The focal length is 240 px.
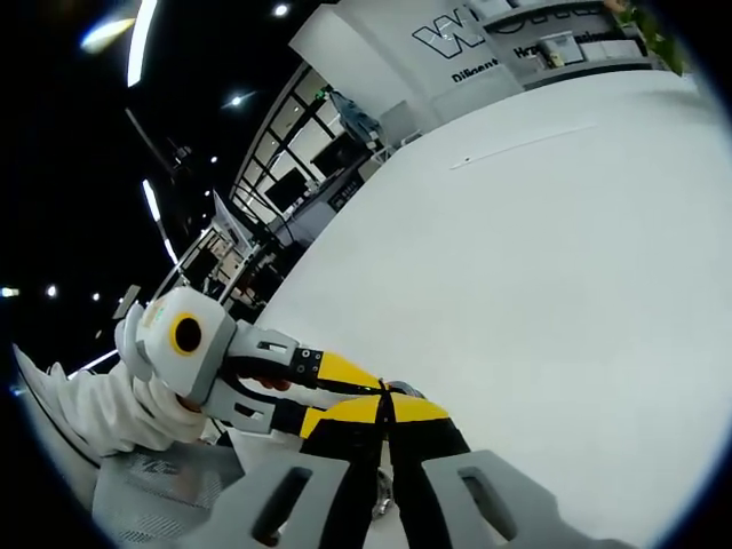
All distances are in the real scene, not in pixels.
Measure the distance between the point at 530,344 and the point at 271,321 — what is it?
1.527 ft

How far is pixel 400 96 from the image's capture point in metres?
1.843

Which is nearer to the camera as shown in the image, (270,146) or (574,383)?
(574,383)

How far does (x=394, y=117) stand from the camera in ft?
6.436

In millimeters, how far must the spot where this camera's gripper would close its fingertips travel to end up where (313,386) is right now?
55

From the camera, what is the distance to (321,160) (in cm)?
313.7

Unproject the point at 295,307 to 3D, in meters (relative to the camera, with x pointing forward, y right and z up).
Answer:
(0.424, -0.151, -0.048)

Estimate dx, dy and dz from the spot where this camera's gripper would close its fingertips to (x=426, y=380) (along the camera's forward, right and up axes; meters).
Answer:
(0.030, 0.029, -0.007)

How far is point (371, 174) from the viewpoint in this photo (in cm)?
234.9

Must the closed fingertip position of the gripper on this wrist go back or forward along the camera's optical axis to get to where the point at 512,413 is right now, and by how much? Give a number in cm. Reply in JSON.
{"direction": "back", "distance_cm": 2.5}

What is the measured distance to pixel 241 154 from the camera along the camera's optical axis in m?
3.574

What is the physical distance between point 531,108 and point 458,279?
571 millimetres

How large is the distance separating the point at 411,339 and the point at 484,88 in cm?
111.5

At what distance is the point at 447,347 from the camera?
0.537ft

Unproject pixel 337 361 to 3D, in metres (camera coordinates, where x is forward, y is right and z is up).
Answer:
(0.150, -0.026, -0.053)

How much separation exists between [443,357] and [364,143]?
2583 millimetres

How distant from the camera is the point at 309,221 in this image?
2.290 metres

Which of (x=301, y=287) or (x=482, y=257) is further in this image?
(x=301, y=287)

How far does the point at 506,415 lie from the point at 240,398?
0.538 feet

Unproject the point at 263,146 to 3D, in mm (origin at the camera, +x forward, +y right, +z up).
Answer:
(3664, -2147, 2503)

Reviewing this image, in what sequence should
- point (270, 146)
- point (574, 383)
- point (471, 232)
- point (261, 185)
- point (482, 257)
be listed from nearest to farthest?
point (574, 383)
point (482, 257)
point (471, 232)
point (270, 146)
point (261, 185)

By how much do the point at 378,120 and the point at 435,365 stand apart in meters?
2.582

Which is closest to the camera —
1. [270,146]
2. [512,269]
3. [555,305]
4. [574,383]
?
[574,383]

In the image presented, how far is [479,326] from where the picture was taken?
6.19 inches

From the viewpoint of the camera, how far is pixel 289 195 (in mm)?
2509

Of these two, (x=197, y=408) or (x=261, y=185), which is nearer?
(x=197, y=408)

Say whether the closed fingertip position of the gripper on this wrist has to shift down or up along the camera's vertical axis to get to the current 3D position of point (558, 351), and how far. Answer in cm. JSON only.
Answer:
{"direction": "up", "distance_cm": 2.2}
